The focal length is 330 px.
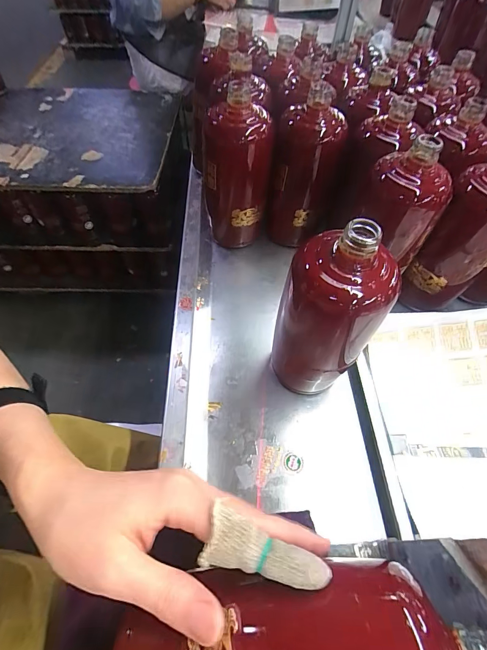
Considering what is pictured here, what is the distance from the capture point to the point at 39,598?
0.863 ft

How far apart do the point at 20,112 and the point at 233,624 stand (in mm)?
1455

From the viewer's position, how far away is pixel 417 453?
1.076ft

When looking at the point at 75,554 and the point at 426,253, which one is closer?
the point at 75,554

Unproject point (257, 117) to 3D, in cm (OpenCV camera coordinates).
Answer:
(1.5, -22.9, 36.6)

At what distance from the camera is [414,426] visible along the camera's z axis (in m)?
0.339

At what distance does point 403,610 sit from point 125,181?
0.998 meters

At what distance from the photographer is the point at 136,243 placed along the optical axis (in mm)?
1028

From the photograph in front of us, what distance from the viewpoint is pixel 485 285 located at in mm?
417

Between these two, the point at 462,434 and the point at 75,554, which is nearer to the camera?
the point at 75,554

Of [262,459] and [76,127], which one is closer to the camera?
[262,459]

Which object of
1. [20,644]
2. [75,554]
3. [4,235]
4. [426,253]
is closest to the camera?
[75,554]

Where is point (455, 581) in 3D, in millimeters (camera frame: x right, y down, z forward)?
(124, 151, 195)

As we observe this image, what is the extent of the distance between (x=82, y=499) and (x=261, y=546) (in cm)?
10.4

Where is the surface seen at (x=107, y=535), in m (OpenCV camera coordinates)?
(-0.071, 0.110, 0.174)

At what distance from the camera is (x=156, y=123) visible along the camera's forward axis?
1086 millimetres

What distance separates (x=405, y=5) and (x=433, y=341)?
1.323 m

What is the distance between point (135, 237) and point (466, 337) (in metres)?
0.912

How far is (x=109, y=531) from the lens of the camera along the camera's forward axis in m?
0.175

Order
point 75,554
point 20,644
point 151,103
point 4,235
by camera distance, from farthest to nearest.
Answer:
point 151,103, point 4,235, point 20,644, point 75,554

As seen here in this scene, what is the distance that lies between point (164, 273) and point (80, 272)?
31.4cm

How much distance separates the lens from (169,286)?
1.229 m

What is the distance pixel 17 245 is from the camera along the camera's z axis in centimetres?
103.0
